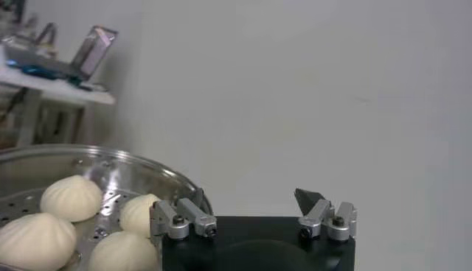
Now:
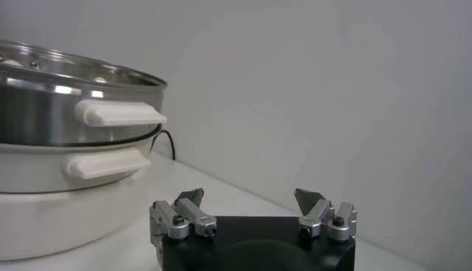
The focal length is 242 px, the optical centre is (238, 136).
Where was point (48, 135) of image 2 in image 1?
out of view
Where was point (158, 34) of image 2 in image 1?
[237, 126]
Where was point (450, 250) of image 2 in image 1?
out of view
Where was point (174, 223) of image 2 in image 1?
on the gripper
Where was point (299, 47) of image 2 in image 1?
[407, 190]
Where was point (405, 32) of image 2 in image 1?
out of view
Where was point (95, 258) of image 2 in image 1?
out of view
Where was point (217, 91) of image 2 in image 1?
[286, 208]
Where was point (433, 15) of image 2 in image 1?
out of view
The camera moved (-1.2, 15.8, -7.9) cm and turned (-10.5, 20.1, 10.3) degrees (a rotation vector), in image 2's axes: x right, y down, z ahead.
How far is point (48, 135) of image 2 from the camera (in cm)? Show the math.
Same point in image 1: out of view, so can't triangulate
Estimated depth ≈ 23.0 cm
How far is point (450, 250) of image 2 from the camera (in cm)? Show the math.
Same point in image 1: out of view, so can't triangulate
Estimated depth ≈ 43.9 cm
